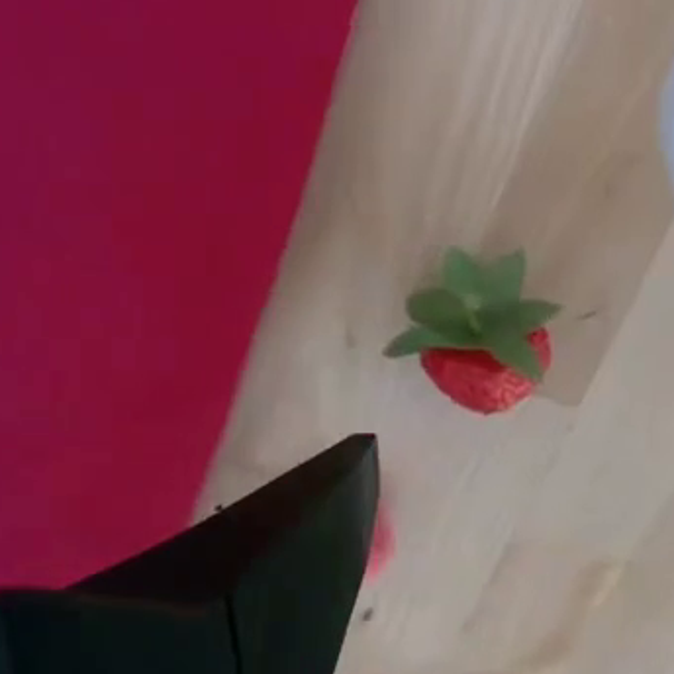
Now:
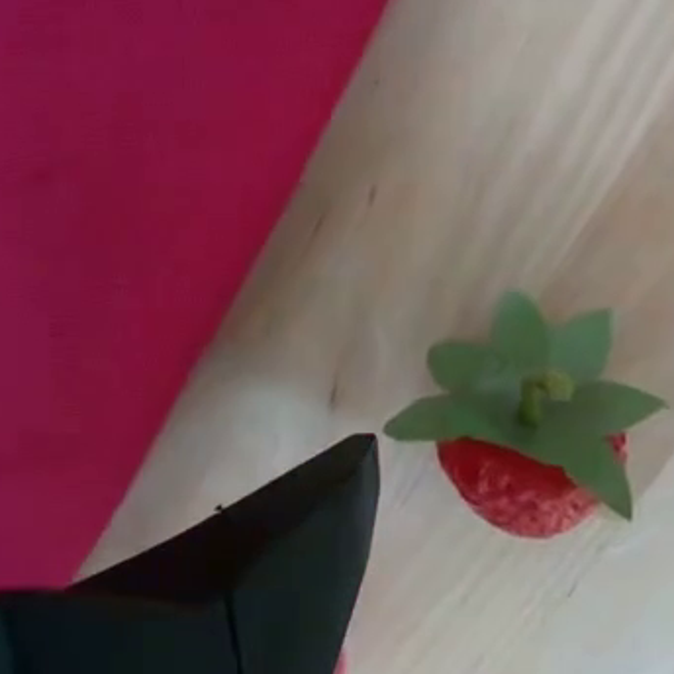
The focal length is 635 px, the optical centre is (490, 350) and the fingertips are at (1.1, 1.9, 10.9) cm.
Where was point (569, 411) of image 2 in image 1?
[500, 322]
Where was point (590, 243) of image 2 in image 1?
[509, 200]
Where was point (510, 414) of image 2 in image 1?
[463, 330]
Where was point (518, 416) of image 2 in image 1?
[468, 331]
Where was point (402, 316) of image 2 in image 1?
[386, 271]
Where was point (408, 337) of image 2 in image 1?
[392, 288]
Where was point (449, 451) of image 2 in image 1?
[428, 361]
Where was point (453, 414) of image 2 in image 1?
[426, 337]
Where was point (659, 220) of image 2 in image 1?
[556, 177]
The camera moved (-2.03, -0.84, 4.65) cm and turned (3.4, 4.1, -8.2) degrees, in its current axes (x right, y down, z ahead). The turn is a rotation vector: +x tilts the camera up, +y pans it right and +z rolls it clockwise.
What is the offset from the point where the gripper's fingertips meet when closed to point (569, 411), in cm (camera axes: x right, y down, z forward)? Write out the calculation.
Match in image 1: (500, 322)
Lens distortion: small
Without the rotation = (500, 322) rotated by (-3.4, -4.1, 8.2) degrees = (456, 358)
Disparity in x = 456 − 569 = -113 px
Pixels from centre = 456 − 490 = -34 px
Depth = (focal length × move right − pixels from centre × move ahead) / disparity = (635 × (-2.03) − (-34) × 4.65) / (-113) = (-1289.05 − (-158.1)) / (-113) = -1130.95 / (-113) = 10.0 cm
Right of the camera = (x − centre x) × depth / focal length = (569 − 490) × 10.0 / 635 = 1.2 cm
Down from the camera = (y − centre y) × depth / focal length = (411 − 350) × 10.0 / 635 = 1.0 cm
From the fingertips = (right, down, depth) − fingertips = (1.2, 1.0, 10.0) − (1.1, 1.9, 10.9) = (0.1, -0.9, -0.9) cm
Between the fingers? maybe
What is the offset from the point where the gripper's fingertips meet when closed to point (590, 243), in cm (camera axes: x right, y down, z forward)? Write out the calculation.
Match in image 1: (509, 200)
Lens distortion: small
Without the rotation = (509, 200) rotated by (-3.4, -4.1, 8.2) degrees = (482, 240)
Disparity in x = 482 − 590 = -108 px
Pixels from centre = 482 − 490 = -8 px
Depth = (focal length × move right − pixels from centre × move ahead) / disparity = (635 × (-2.03) − (-8) × 4.65) / (-108) = (-1289.05 − (-37.2)) / (-108) = -1251.85 / (-108) = 11.6 cm
Right of the camera = (x − centre x) × depth / focal length = (590 − 490) × 11.6 / 635 = 1.8 cm
Down from the camera = (y − centre y) × depth / focal length = (243 − 350) × 11.6 / 635 = -2.0 cm
From the fingertips = (right, down, depth) − fingertips = (1.8, -2.0, 11.6) − (1.1, 1.9, 10.9) = (0.7, -3.9, 0.7) cm
Between the fingers? no
